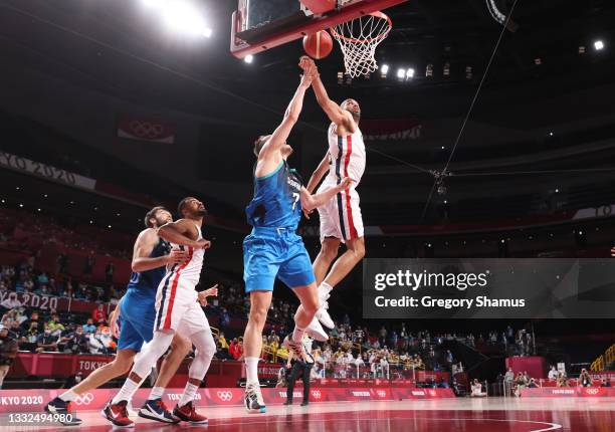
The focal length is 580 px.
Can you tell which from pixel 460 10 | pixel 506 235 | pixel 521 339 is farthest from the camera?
pixel 506 235

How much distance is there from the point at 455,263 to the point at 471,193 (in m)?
5.37

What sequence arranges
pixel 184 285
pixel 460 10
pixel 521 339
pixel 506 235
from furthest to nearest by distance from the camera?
1. pixel 506 235
2. pixel 521 339
3. pixel 460 10
4. pixel 184 285

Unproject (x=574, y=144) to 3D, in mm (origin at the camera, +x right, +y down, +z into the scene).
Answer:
(13007, -3503, 28281)

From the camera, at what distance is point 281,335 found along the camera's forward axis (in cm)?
2106

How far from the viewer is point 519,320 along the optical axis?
29812 millimetres

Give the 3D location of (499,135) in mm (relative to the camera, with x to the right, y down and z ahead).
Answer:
(10113, -4251, 30484)

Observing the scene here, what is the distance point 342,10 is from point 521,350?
22.2 m

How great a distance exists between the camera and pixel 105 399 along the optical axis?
29.0 ft

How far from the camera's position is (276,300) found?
27.2 meters

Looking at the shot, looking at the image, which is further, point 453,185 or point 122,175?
point 453,185

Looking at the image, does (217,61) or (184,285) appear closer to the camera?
(184,285)

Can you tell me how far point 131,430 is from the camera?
4.71 meters

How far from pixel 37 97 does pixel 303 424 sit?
75.7 ft

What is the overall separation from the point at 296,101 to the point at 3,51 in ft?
72.1

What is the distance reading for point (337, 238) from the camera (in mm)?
5973

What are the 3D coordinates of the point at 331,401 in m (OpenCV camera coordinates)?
(0.58, 4.55, 14.24)

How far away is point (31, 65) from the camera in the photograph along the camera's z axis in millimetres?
23797

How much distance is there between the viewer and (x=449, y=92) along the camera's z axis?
97.8 ft

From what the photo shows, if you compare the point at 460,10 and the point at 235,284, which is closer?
the point at 460,10

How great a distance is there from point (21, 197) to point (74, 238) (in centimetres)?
266

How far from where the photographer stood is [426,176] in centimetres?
3097

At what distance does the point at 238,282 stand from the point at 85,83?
1193cm
